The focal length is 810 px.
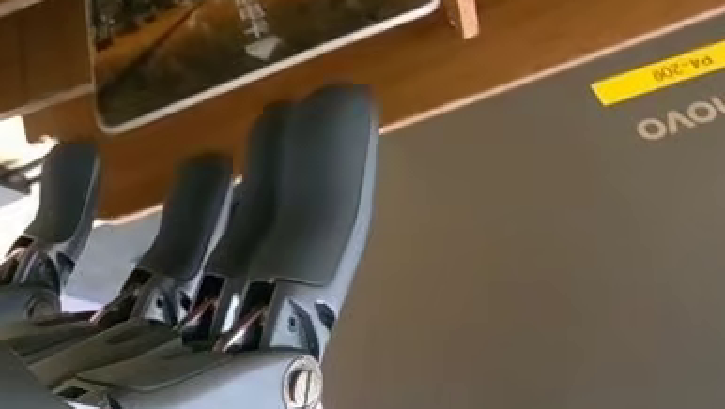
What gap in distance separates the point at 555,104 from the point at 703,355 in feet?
0.365

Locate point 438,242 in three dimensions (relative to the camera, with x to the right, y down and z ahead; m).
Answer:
(0.027, 0.014, 0.308)

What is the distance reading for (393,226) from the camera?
0.314 meters

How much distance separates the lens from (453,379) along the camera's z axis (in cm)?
27.9

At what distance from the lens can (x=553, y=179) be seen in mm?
316

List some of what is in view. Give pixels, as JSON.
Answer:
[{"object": "room key card", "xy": [262, 0]}]

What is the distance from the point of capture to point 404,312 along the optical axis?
11.59 inches

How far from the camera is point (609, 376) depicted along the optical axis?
27.4cm

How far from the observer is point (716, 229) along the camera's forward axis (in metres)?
0.297

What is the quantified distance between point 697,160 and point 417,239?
0.342ft

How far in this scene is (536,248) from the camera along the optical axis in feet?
0.989

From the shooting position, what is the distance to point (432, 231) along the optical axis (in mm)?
311

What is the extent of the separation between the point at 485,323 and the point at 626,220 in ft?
0.209

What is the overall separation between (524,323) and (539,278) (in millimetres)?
18

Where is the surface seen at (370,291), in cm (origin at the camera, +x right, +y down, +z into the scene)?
(0.2, 3.2, 30.0)
